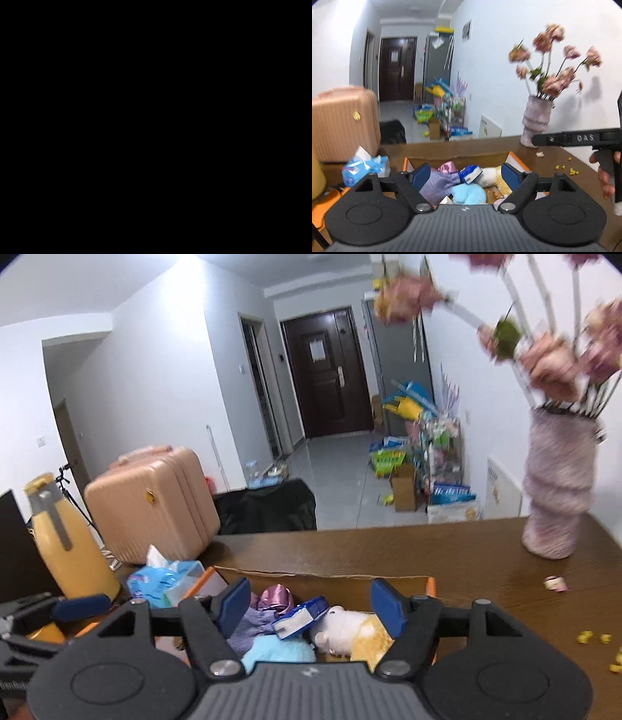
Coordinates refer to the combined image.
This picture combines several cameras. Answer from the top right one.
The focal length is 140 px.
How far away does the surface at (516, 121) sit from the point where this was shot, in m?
1.10

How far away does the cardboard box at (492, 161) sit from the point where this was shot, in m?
0.45

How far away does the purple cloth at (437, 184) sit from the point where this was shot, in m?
0.32

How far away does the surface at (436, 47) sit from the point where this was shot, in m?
2.55

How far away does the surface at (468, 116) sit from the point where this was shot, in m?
2.03

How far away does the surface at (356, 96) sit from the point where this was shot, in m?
0.33

